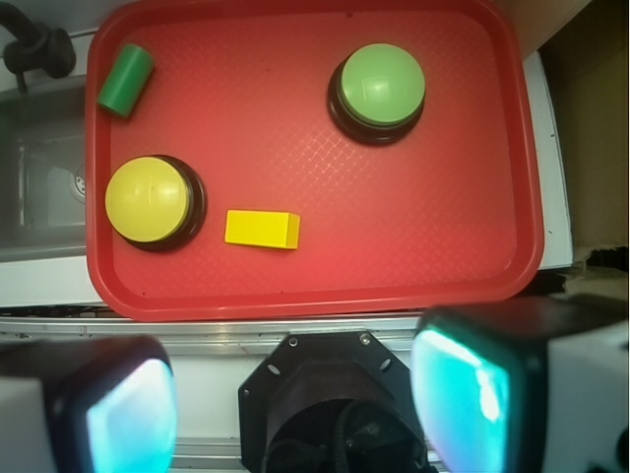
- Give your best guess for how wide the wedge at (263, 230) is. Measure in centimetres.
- Roughly 3.0 cm.
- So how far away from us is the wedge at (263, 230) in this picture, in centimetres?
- Roughly 27.8 cm.
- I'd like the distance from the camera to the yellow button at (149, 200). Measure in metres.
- Roughly 0.264 m.
